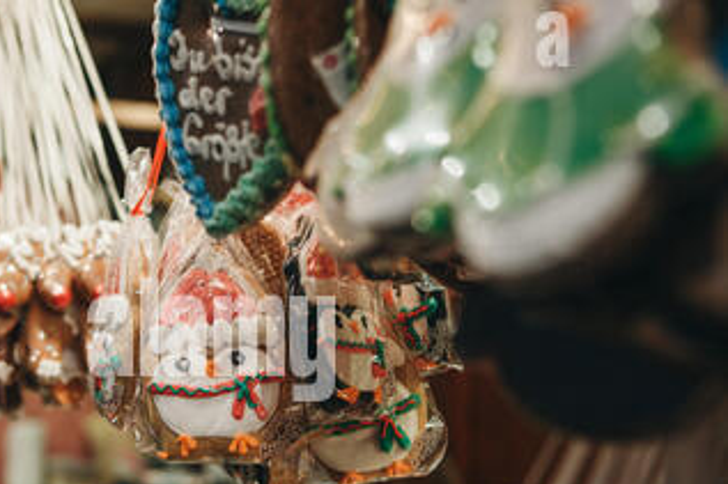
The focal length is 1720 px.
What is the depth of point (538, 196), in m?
0.844
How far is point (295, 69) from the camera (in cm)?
102.8
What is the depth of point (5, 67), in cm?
156.5
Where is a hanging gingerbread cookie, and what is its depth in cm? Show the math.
Position in the image: (217, 352)
Edges: (205, 457), (228, 239)
Apparent size = sqrt((228 - 205)^2 + (457 - 239)^2) = 219 px
Physical size ≈ 15.2 cm
Distance from the camera = focal length * physical size / apparent size = 1720 * 15.2 / 219 = 119.4 cm
